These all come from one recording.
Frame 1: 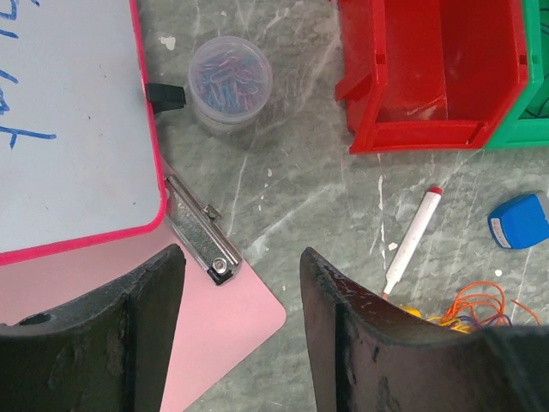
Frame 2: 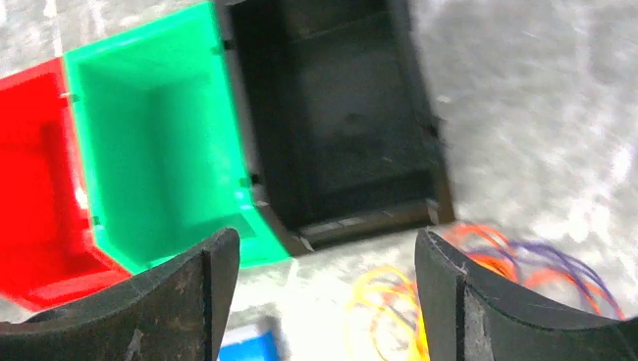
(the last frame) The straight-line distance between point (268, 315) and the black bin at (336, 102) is 18.0cm.
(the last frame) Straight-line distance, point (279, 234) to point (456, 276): 20.3cm.
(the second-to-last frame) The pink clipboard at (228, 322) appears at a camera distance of 30.1cm.
